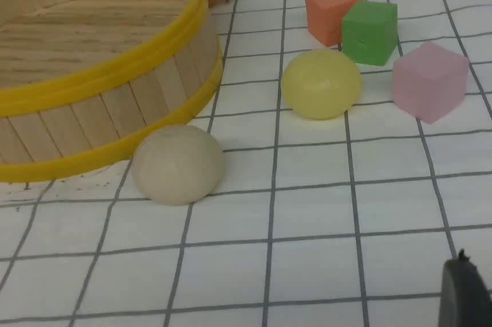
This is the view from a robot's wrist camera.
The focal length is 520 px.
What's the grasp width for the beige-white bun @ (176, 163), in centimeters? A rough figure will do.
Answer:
About 5 centimeters
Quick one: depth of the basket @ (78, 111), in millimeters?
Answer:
About 318 millimeters
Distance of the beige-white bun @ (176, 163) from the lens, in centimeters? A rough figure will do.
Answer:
About 30 centimeters
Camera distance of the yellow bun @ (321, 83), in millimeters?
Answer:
About 350 millimeters
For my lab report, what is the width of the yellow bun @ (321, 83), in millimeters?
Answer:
About 55 millimeters
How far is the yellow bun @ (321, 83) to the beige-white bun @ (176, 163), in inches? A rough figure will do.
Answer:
About 4 inches
